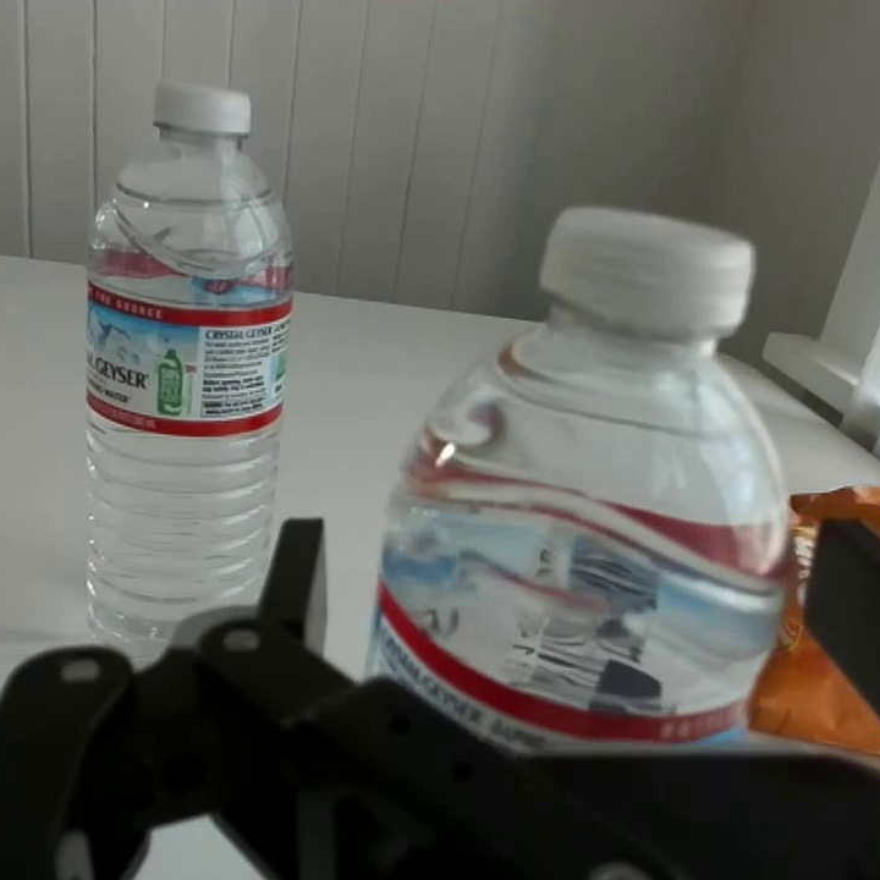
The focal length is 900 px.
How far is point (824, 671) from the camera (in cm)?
32.6
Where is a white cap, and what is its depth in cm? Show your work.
Location: (647, 268)
Endpoints: (545, 251), (749, 297)
Apparent size = sqrt((749 - 545)^2 + (297 - 251)^2) = 209 px
Actual size ≈ 2.8 cm
Depth = focal length * actual size / apparent size = 900 * 2.8 / 209 = 12.1 cm
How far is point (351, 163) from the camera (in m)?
1.077
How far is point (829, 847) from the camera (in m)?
0.083
